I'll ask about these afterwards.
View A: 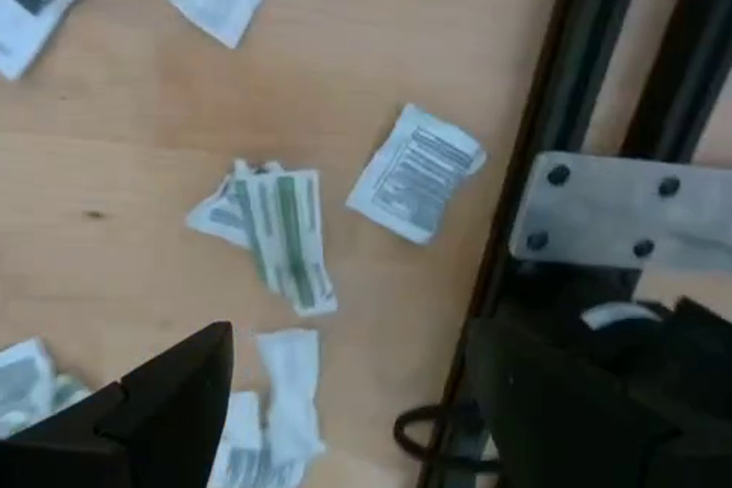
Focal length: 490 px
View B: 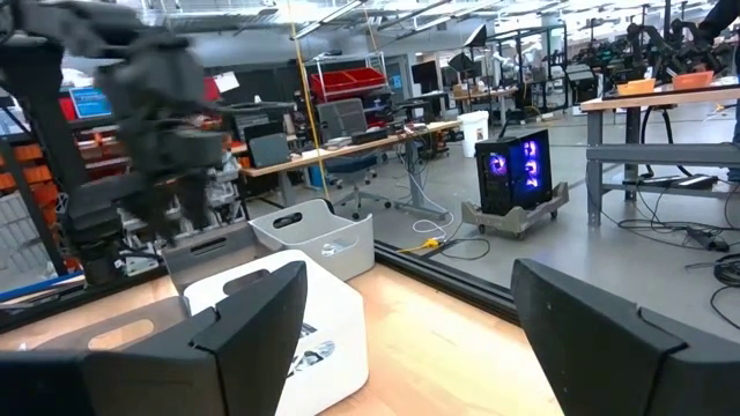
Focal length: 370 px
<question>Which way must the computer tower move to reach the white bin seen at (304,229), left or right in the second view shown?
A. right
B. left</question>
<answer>B</answer>
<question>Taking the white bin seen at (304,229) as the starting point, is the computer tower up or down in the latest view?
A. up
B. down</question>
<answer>A</answer>
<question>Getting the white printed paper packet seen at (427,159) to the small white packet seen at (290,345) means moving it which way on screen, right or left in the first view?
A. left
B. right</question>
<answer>A</answer>
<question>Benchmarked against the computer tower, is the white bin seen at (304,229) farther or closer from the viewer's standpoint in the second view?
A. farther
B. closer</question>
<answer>B</answer>
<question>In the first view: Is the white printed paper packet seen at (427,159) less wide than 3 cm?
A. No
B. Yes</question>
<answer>A</answer>
